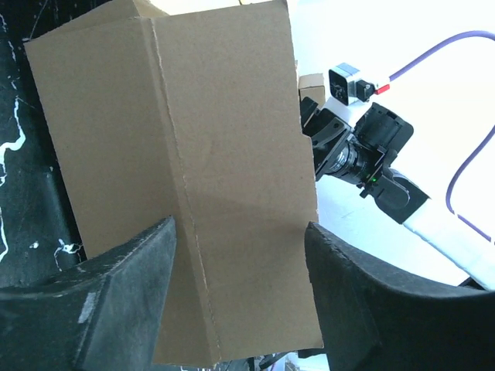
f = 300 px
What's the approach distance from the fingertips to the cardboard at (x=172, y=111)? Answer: 1.2 inches
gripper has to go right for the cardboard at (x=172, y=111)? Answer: nope
